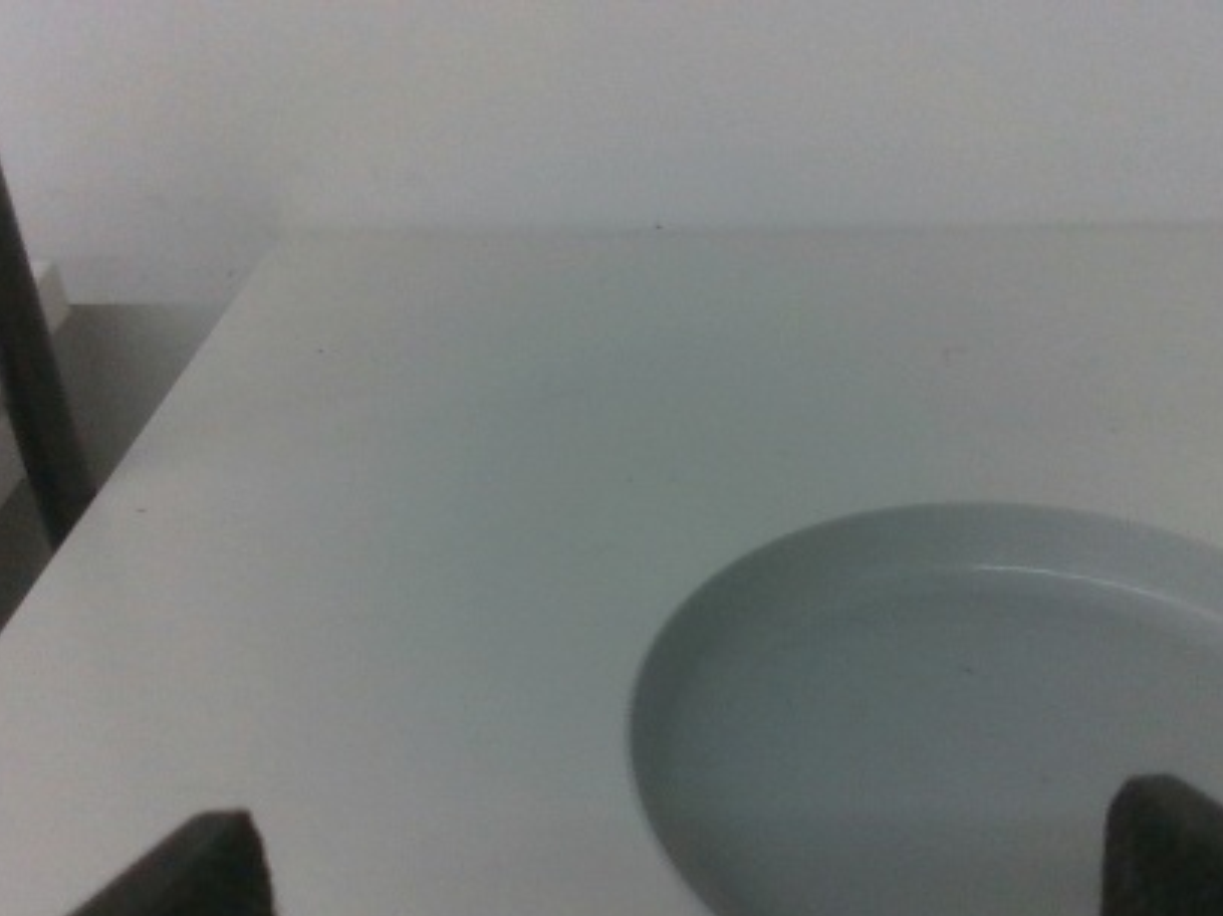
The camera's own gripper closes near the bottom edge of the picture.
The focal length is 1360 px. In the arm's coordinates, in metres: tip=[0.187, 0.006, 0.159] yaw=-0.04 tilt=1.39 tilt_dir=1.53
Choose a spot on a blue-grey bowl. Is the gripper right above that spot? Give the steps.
Blue-grey bowl: pixel (1049, 766)
Going straight down, the gripper lands: below the image
Gap right in the image: about 0.088 m
Gap up in the image: about 0.159 m
Image right, in the arm's axes = (cos(yaw), sin(yaw)) = (cos(-0.04), sin(-0.04)) = (0.999, -0.040)
Image up, in the arm's axes = (-sin(yaw), cos(yaw)) = (0.040, 0.999)
Move = gap right * image right + gap up * image up = 0.088 * (0.999, -0.040) + 0.159 * (0.040, 0.999) = (0.094, 0.155) m
New position = tip + move = (0.187, 0.006) + (0.094, 0.155) = (0.281, 0.161) m
Distance to move = sqrt(0.094^2 + 0.155^2) = 0.181 m
Lined up (within 0.02 m)? 0.181 >= 0.02, so no
